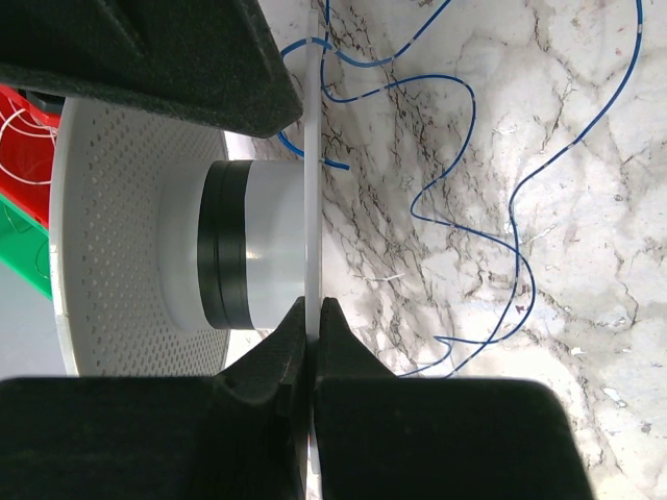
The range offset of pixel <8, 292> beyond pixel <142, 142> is 31.7 cm.
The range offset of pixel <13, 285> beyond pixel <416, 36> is 25.7 cm.
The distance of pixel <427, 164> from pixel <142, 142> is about 16.2 cm.
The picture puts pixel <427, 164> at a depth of 24.9 cm.
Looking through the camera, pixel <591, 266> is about 23.8 cm away.
